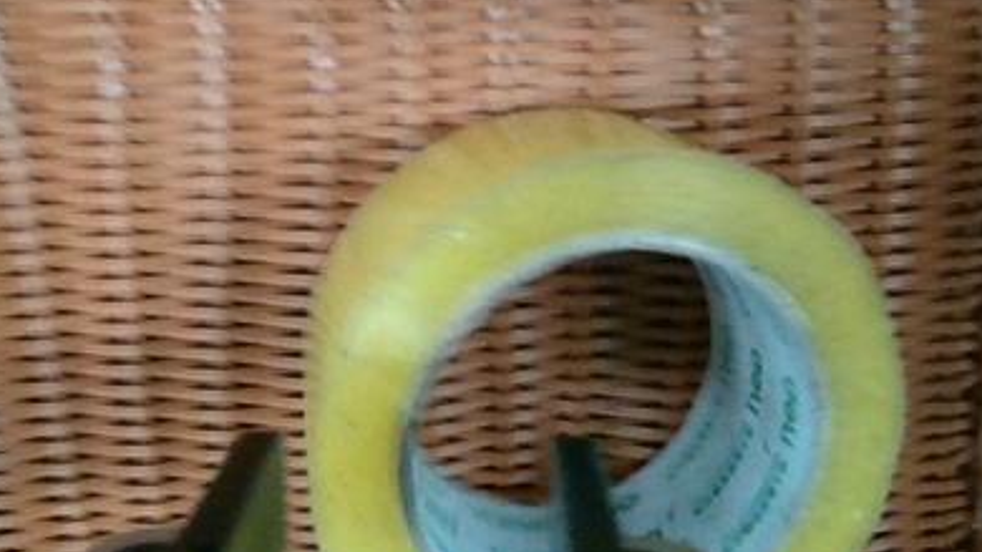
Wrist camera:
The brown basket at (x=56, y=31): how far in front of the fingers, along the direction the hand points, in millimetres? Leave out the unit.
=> 59
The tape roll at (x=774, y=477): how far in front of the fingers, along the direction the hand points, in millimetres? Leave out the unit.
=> 28
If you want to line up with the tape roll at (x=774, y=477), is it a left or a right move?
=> right
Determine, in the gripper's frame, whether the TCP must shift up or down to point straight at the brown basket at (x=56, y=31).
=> up
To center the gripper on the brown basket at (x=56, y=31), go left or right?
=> left
